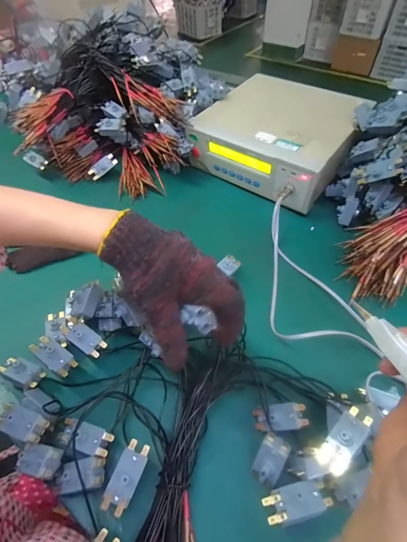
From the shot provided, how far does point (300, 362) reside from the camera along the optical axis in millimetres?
452

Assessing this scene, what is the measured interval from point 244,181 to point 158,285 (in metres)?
0.436

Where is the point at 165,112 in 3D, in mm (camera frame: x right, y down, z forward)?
(-78, -323, 601)

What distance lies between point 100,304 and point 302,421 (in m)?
0.296

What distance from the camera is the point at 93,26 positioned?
0.703m

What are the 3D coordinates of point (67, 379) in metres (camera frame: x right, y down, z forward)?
(-0.186, 0.149, 0.404)

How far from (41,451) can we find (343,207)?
0.577 metres

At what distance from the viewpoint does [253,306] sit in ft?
1.687

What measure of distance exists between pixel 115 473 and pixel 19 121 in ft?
2.140

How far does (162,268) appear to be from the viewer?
0.831ft

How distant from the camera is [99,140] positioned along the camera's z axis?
2.231 ft

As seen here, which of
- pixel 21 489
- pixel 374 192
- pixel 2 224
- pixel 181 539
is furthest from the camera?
pixel 374 192

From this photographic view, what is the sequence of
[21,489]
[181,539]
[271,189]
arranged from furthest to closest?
1. [271,189]
2. [21,489]
3. [181,539]

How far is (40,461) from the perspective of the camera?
11.86 inches

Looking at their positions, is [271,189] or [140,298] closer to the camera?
[140,298]

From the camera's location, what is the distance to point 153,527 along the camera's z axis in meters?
0.292

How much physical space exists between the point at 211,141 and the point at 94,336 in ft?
1.452

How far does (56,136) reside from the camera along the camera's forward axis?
623 mm

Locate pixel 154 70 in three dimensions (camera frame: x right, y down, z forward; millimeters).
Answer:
(-115, -466, 685)

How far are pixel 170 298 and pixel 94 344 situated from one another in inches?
7.65

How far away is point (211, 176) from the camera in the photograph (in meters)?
0.662

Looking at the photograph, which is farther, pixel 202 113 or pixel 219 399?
pixel 202 113
